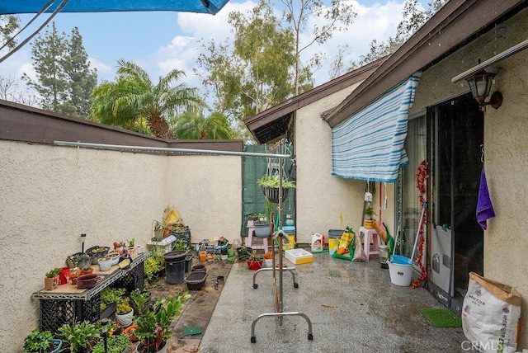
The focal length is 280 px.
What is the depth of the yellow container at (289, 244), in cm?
573.8
